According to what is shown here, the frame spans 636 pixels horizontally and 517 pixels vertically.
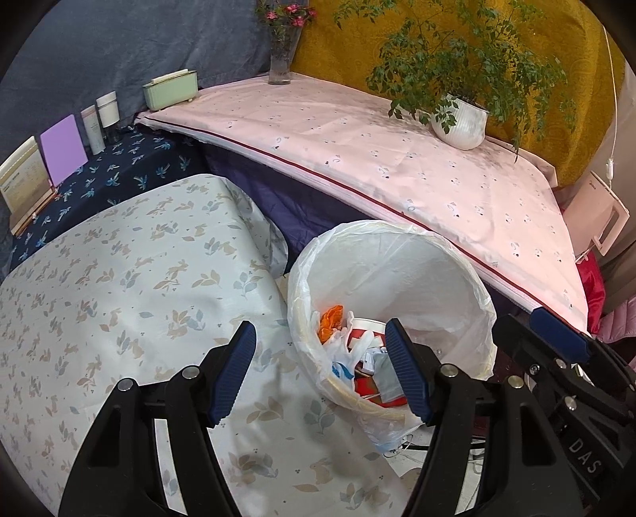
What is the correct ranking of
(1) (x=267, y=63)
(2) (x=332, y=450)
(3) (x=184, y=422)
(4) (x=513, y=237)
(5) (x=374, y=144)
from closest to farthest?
(3) (x=184, y=422)
(2) (x=332, y=450)
(4) (x=513, y=237)
(5) (x=374, y=144)
(1) (x=267, y=63)

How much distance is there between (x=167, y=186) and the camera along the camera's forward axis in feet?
1.209

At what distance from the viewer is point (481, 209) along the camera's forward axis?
1.158 feet

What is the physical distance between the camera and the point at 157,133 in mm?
620

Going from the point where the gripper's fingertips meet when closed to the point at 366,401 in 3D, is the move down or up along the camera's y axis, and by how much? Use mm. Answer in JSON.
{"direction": "down", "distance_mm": 86}

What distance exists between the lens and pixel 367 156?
40.7 centimetres

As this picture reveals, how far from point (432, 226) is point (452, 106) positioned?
1.332ft

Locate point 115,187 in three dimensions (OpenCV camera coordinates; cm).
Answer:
(-54.0, -18.7, 46.3)

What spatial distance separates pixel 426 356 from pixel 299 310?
15.5cm

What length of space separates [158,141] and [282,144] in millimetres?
503

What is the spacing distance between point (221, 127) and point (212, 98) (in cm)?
38.7

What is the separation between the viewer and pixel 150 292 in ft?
0.769

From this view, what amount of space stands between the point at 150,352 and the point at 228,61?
114.1 cm

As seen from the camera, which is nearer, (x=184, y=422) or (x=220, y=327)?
(x=184, y=422)

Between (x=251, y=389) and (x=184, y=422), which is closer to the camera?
(x=184, y=422)

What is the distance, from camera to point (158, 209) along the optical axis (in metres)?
0.326

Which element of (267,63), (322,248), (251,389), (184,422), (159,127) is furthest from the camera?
(267,63)

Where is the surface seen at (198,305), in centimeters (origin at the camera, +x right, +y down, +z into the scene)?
(-12.7, 4.9, 23.3)

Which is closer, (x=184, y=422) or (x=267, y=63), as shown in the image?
(x=184, y=422)

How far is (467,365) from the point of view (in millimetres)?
232

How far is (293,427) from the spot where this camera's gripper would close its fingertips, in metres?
0.115

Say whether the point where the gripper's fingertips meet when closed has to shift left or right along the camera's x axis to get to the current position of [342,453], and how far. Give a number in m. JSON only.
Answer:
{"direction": "right", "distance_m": 0.020}

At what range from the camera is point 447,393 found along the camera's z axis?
63 mm

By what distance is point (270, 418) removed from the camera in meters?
0.172

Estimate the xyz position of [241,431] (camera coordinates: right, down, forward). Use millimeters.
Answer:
(-65, 146, 162)

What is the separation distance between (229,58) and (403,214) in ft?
3.440

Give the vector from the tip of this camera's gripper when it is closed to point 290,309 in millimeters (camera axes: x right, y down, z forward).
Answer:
(-26, 14, 98)
